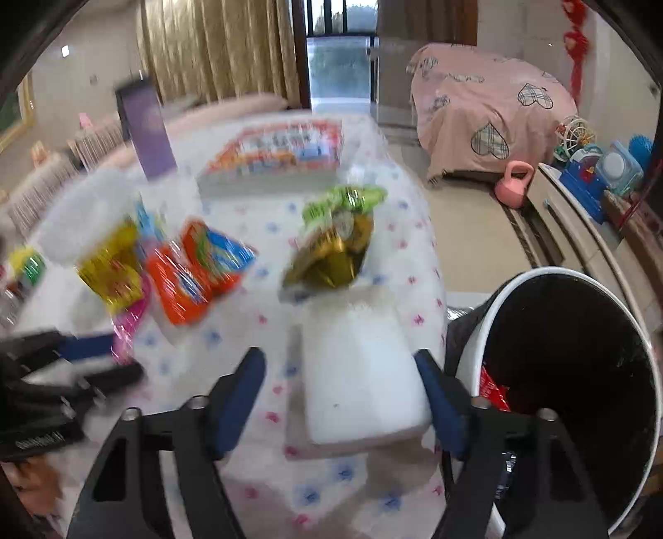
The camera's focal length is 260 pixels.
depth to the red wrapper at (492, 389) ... 187 mm.
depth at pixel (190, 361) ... 139 mm.
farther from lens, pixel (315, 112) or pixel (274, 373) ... Pixel (315, 112).
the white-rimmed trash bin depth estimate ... 117 mm.
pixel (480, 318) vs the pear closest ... Not in frame.
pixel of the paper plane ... Paper plane not found.
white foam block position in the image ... (356, 368)
